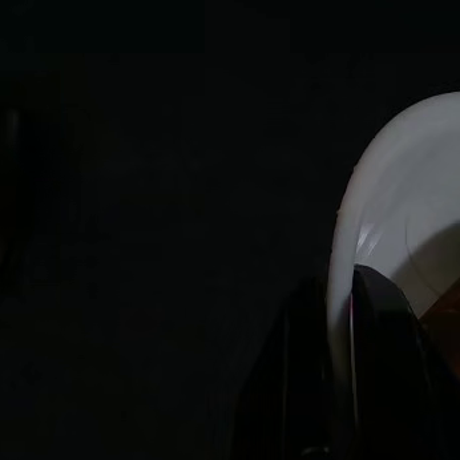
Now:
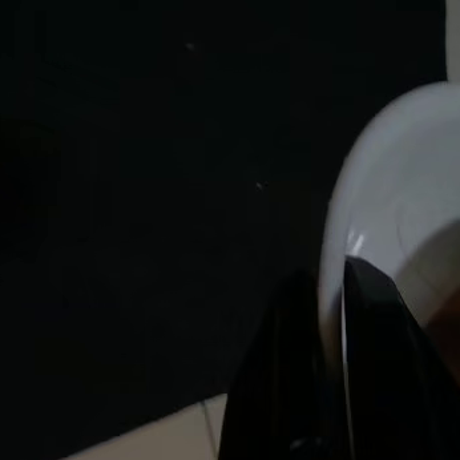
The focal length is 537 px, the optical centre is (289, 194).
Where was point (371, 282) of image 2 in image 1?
on the gripper
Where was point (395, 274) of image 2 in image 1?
moved
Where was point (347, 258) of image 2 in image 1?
on the gripper
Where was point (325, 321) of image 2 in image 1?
on the gripper
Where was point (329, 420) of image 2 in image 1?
on the gripper
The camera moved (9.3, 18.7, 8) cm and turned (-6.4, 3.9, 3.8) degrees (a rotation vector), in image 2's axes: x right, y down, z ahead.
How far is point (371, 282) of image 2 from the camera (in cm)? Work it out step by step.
Same point in image 1: it moves with the camera, so can't triangulate
Estimated depth: about 9.0 cm
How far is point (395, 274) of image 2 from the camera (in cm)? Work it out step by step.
Same point in image 1: it moved, so can't triangulate
Estimated depth: about 14.1 cm
